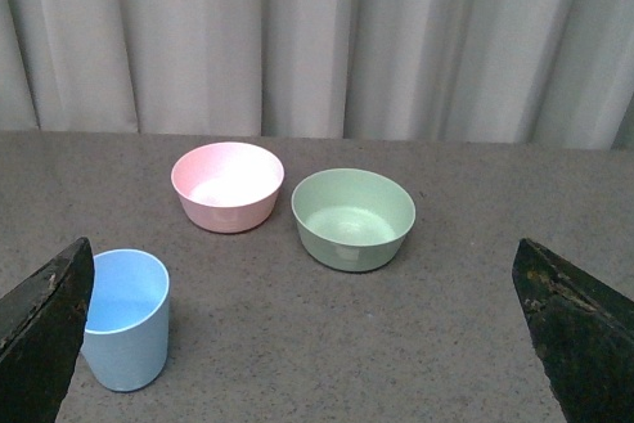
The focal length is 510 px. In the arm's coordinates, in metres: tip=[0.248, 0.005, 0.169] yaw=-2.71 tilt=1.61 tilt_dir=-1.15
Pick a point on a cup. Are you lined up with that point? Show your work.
Cup: pixel (143, 301)
Spot straight below the gripper: below the picture
Gap right in the picture ≈ -0.102 m
Gap up in the picture ≈ 0.224 m
Picture right, in the arm's axes = (cos(yaw), sin(yaw)) = (cos(-2.71), sin(-2.71)) = (-0.908, -0.418)
Picture up, in the arm's axes = (-sin(yaw), cos(yaw)) = (0.418, -0.908)
Move = gap right × picture right + gap up × picture up = -0.102 × (-0.908, -0.418) + 0.224 × (0.418, -0.908) = (0.186, -0.161) m
New position = tip + move = (0.248, 0.005) + (0.186, -0.161) = (0.434, -0.156) m
Length of the move = √(0.186² + (-0.161)²) = 0.246 m
Lined up (within 0.02 m)? 0.246 ≥ 0.02, so no
